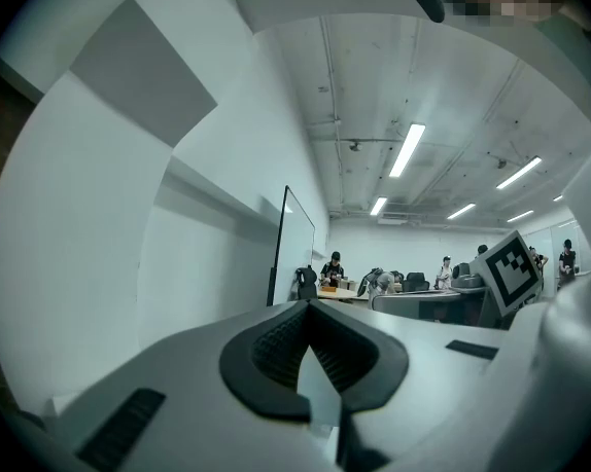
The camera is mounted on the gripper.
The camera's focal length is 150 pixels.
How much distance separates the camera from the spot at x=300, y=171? 188.9 centimeters
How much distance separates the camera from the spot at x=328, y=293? 248.9 centimeters
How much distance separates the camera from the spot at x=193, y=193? 68.6 centimeters
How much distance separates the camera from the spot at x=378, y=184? 367.0 centimeters
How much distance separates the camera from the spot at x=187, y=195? 65.8 centimeters
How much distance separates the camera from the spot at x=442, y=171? 259.5 centimeters
